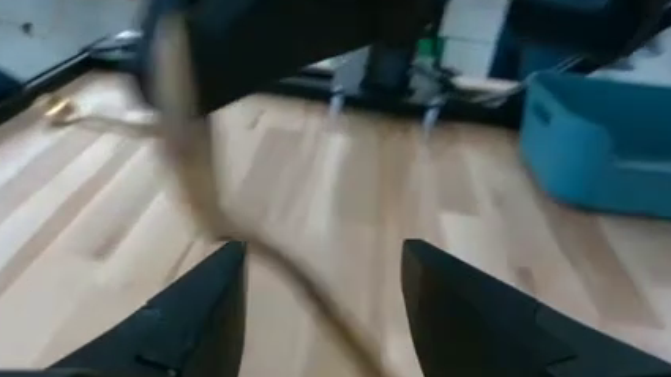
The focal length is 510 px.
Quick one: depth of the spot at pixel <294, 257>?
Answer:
In this image, the depth of the spot at pixel <294, 257> is roughly 0.348 m.
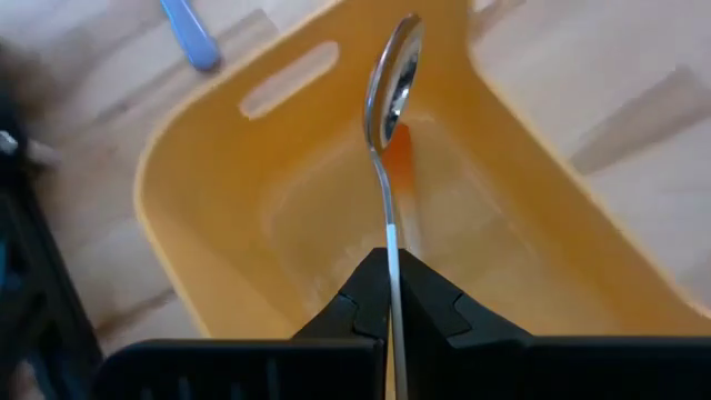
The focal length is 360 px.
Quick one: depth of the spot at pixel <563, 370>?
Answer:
In this image, the depth of the spot at pixel <563, 370> is roughly 0.035 m.
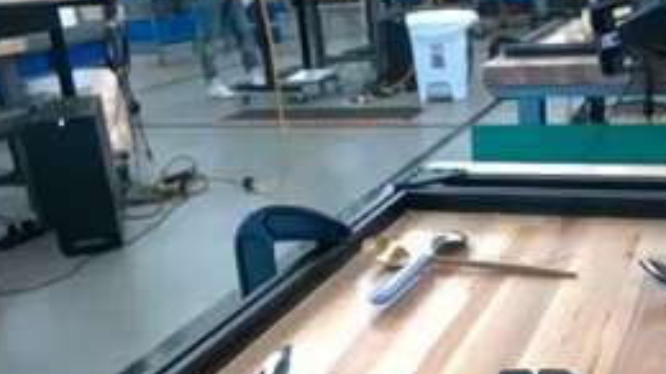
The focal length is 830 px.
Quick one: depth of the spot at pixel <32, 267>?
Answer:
In this image, the depth of the spot at pixel <32, 267> is roughly 3.597 m.
